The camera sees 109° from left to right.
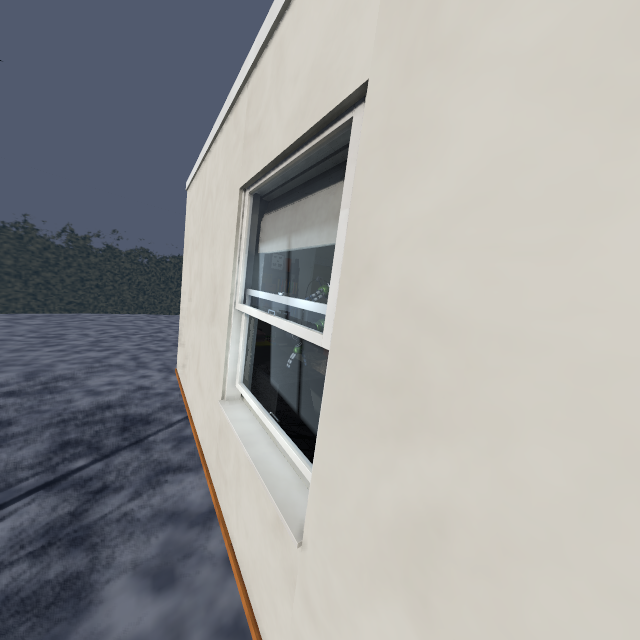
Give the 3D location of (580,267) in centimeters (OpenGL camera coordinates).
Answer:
(33.7, 6.8, -29.5)

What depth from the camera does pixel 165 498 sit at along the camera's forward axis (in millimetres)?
5076

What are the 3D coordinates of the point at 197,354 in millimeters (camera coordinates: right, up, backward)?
(-1231, -347, -2291)

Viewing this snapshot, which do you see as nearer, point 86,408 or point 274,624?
point 274,624

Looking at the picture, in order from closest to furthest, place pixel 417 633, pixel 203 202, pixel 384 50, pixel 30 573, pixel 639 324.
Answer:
1. pixel 639 324
2. pixel 417 633
3. pixel 384 50
4. pixel 203 202
5. pixel 30 573

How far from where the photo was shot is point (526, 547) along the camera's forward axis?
0.326 meters

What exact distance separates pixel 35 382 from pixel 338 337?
46.407 ft

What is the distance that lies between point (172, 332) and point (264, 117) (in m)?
21.710

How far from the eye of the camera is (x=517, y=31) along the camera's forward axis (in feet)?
1.160

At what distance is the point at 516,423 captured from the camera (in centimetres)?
33.9

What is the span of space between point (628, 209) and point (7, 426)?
1165.7 cm

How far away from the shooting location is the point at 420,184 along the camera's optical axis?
471 millimetres

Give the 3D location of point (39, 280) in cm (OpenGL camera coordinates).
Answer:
(-2334.7, 328.8, -1896.6)

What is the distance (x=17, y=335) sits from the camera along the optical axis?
1363.8 cm

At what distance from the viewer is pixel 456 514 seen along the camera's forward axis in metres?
0.399

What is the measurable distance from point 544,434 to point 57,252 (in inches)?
1195.10

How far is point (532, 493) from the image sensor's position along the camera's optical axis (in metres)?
0.323

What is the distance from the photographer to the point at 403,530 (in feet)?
1.563

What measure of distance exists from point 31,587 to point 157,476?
7.165 feet

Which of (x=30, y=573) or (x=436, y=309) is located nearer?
(x=436, y=309)

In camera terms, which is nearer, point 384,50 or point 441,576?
point 441,576

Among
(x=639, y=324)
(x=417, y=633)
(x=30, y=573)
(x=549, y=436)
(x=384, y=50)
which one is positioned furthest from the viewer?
(x=30, y=573)

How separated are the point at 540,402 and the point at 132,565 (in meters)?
6.410
